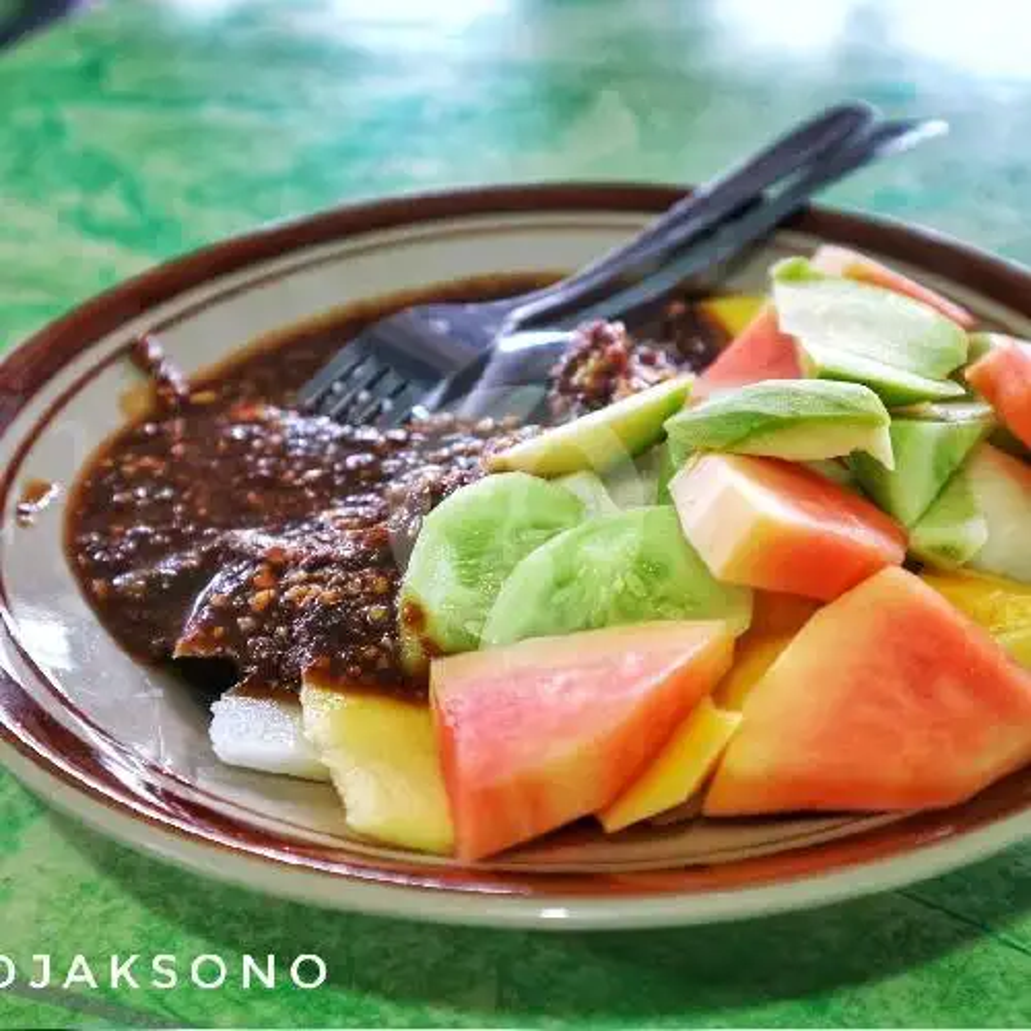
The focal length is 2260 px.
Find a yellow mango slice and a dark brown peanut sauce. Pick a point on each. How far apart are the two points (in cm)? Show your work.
Yellow mango slice: at (382, 766), depth ≈ 39.0 cm
Dark brown peanut sauce: at (295, 500), depth ≈ 48.2 cm
Offset across the image ≈ 5.2 cm
Depth offset = 48.2 - 39.0 = 9.2 cm
Distance = √(offset across the image² + depth offset²) = √(5.2² + 9.2²) = 10.6 cm
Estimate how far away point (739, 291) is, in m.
0.565
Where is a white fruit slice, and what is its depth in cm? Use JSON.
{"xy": [264, 737], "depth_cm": 40.6}
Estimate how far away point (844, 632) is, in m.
0.380
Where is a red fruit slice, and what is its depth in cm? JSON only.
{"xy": [563, 722], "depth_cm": 37.0}
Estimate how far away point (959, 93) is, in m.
0.718
